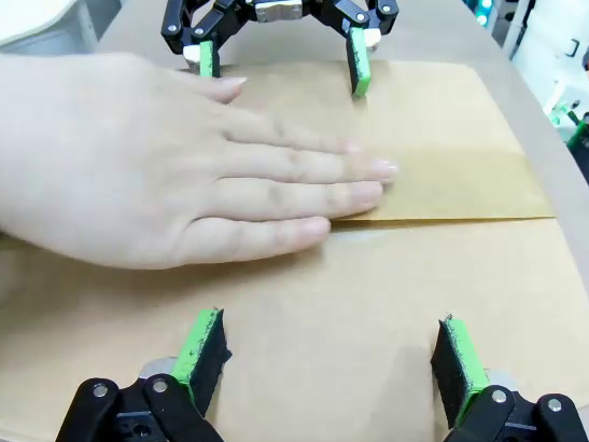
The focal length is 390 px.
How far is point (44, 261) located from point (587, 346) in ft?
0.865

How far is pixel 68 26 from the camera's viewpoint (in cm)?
78.7

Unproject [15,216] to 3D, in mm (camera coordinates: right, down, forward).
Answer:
(-92, -2, 106)

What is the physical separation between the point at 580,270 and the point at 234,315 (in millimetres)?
301

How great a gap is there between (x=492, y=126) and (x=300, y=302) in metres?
0.166

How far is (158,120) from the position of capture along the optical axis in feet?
0.430

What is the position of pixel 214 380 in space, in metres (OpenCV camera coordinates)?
(-0.026, 0.052, 0.120)

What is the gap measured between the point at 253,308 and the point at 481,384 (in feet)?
0.303

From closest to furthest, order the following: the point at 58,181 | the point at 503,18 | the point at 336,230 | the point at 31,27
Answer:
1. the point at 58,181
2. the point at 336,230
3. the point at 31,27
4. the point at 503,18

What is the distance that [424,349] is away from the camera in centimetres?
14.1

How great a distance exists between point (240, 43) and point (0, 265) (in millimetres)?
397

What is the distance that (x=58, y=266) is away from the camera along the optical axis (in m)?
0.166

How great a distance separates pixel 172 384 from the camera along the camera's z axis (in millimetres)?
92

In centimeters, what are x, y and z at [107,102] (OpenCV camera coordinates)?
(-6.5, -4.1, 12.0)

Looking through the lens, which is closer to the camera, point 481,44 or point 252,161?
point 252,161

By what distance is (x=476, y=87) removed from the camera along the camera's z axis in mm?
244

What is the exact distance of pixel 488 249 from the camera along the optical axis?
0.170 meters

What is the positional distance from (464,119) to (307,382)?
0.182 metres

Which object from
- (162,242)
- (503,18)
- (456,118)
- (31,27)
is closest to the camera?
(162,242)

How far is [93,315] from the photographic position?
15.1 cm

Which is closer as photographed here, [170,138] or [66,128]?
[66,128]

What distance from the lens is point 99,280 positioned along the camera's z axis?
162 mm
